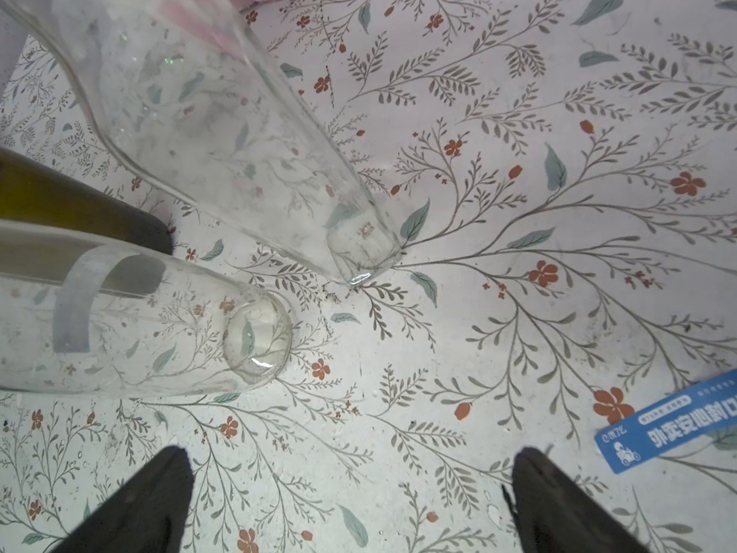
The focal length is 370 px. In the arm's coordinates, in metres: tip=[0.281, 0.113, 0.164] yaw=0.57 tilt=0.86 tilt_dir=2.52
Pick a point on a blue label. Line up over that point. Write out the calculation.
Blue label: pixel (719, 404)
Spot straight below the gripper: (450, 425)
Gap right in the picture ≈ 0.135 m
Gap up in the picture ≈ 0.014 m
Picture right, in the arm's axes = (cos(yaw), sin(yaw)) = (cos(0.57), sin(0.57)) = (0.842, 0.540)
Picture up, in the arm's axes = (-sin(yaw), cos(yaw)) = (-0.540, 0.842)
Move = gap right * picture right + gap up * picture up = 0.135 * (0.842, 0.540) + 0.014 * (-0.540, 0.842) = (0.106, 0.085) m
New position = tip + move = (0.281, 0.113) + (0.106, 0.085) = (0.387, 0.198) m
Length of the move = sqrt(0.106^2 + 0.085^2) = 0.136 m
Lined up already (within 0.02 m)? 0.136 >= 0.02, so no
